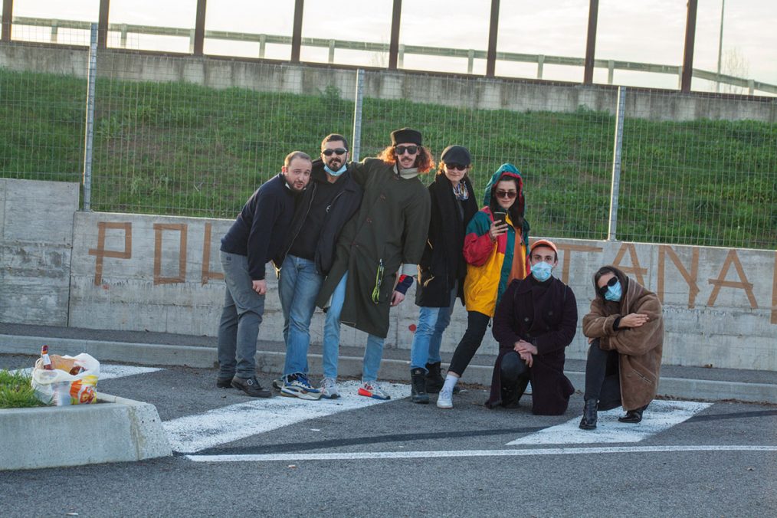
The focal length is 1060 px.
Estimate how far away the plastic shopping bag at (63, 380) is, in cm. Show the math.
Endpoints: (30, 379), (98, 379)
True span ~ 37.4 cm
Apparent span = 98 - 30 = 68 px
Distance = focal length * true span / apparent span = 1060 * 37.4 / 68 = 583.0 cm
